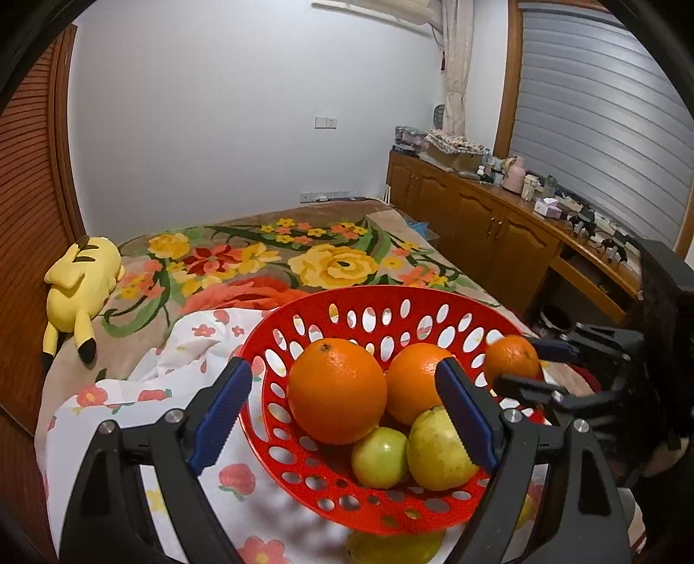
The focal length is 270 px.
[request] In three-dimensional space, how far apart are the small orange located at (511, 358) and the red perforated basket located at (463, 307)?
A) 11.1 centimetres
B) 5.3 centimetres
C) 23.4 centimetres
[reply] A
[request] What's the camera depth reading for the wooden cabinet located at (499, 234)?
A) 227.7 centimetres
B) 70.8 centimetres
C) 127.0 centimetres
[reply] C
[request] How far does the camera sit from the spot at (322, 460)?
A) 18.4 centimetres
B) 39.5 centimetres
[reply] A
